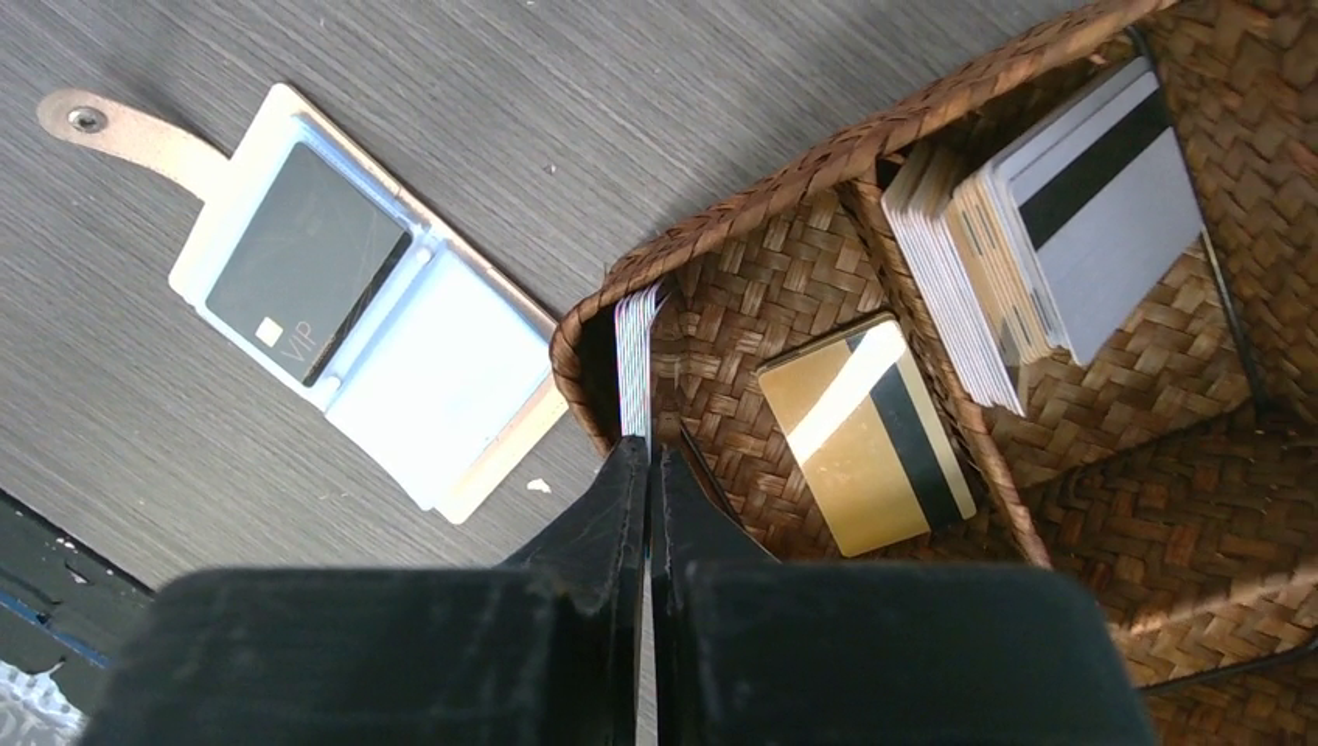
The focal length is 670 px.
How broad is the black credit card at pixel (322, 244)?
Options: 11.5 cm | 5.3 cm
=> 5.3 cm
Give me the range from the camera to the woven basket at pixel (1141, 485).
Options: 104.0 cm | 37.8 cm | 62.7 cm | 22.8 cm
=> 22.8 cm
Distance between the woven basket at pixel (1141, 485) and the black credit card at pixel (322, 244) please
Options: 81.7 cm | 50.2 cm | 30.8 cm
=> 30.8 cm
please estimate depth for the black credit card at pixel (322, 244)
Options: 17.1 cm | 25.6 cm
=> 25.6 cm
